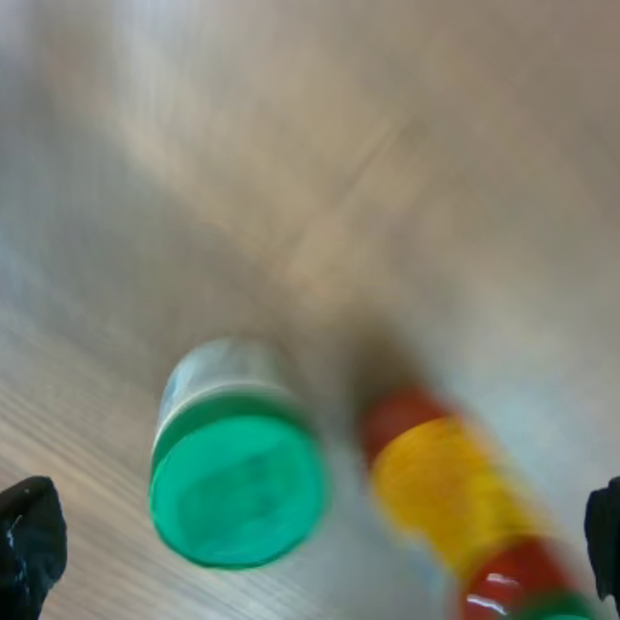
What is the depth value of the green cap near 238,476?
0.209 m
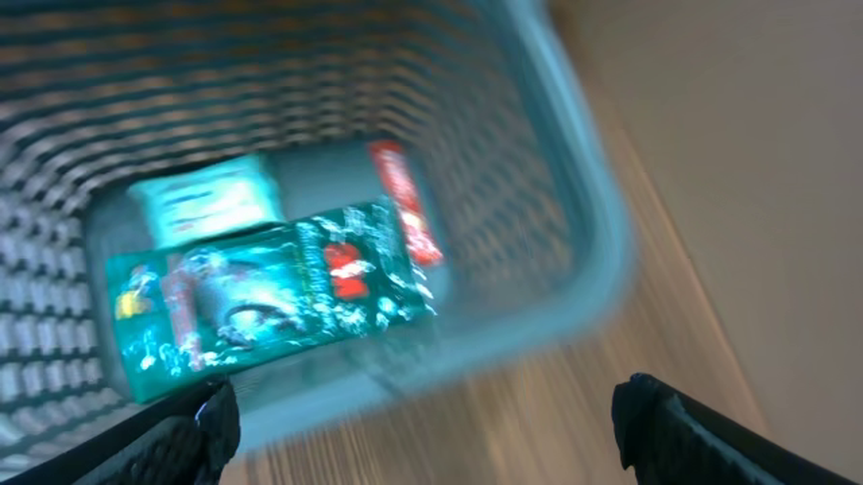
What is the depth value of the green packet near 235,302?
0.433 m
